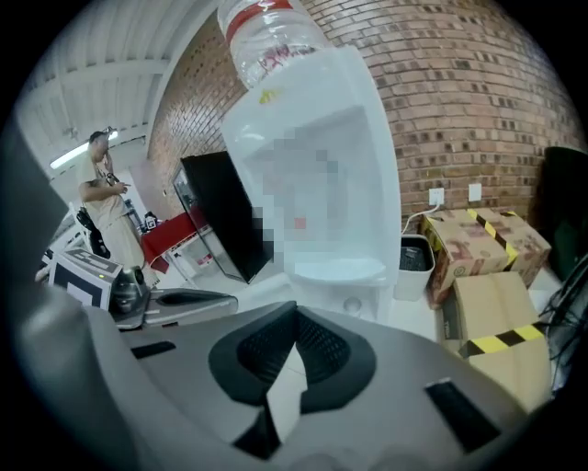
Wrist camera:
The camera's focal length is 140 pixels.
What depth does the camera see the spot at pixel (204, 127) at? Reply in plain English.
In camera coordinates, the spot at pixel (204, 127) has a depth of 918 mm.
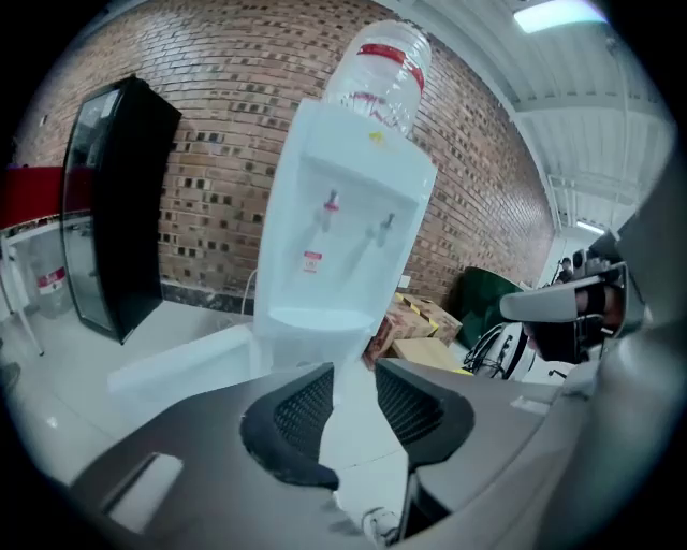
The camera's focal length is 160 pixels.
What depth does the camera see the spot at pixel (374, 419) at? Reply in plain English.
In camera coordinates, the spot at pixel (374, 419) has a depth of 513 mm.
